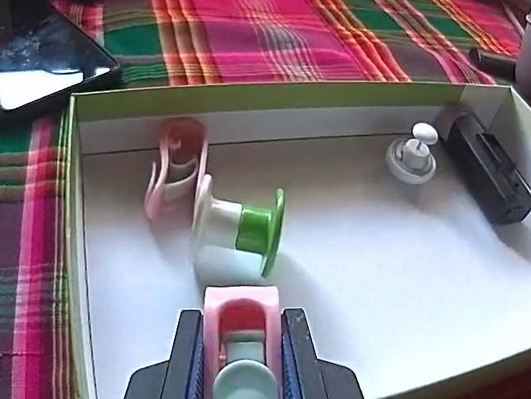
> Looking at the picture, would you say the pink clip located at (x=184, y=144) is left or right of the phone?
Right
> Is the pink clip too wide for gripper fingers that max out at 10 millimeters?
Yep
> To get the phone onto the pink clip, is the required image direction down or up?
Down
